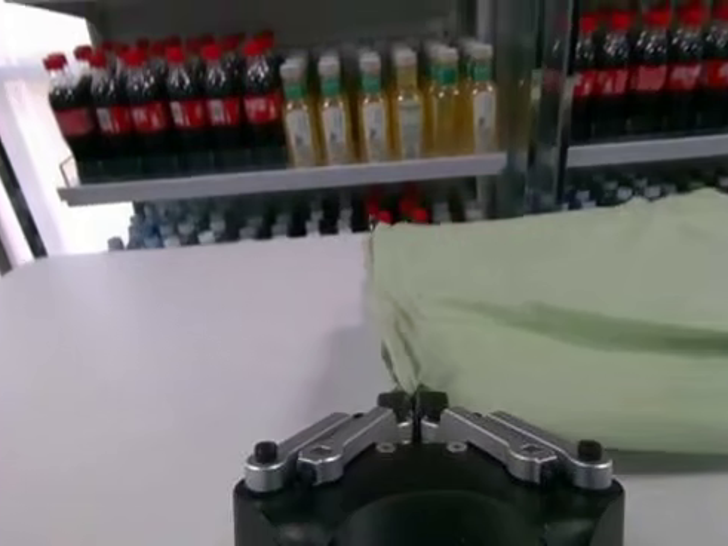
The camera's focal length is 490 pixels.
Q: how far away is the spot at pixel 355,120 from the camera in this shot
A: about 97.3 centimeters
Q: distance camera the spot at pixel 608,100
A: about 94.6 centimeters
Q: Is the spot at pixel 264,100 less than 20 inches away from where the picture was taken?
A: no
